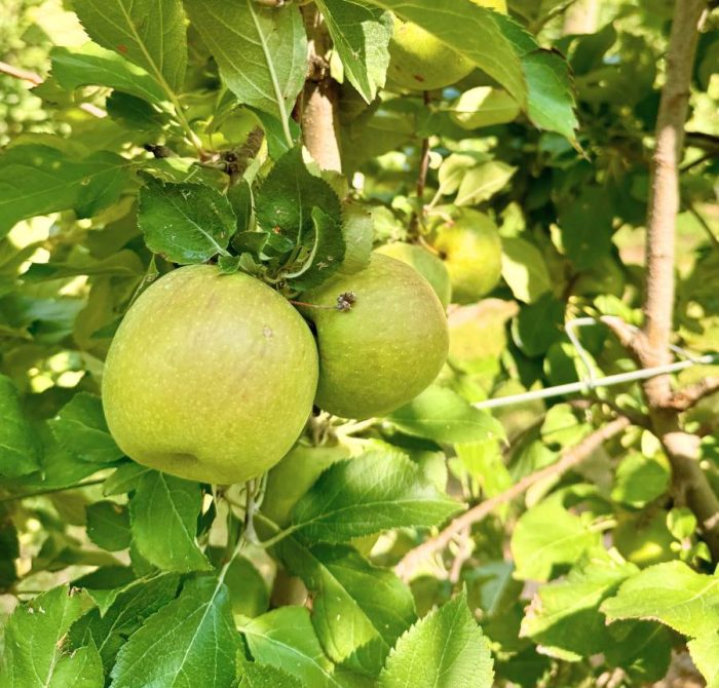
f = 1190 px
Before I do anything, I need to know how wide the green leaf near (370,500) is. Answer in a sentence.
To fit around the green leaf near (370,500), the fingers should spread 33 mm.
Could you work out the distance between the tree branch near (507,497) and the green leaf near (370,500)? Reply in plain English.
Straight-line distance, the tree branch near (507,497) to the green leaf near (370,500): 173 mm.
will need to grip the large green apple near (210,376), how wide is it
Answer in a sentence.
In reality, the large green apple near (210,376) is 75 mm wide.
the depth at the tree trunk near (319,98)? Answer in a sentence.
The camera sees the tree trunk near (319,98) at a depth of 518 mm.
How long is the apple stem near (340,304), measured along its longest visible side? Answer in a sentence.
The true length of the apple stem near (340,304), not its pixel size, is 24 mm.
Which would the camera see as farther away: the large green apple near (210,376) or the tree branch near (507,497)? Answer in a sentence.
For the large green apple near (210,376) versus the tree branch near (507,497), the deeper object is the tree branch.
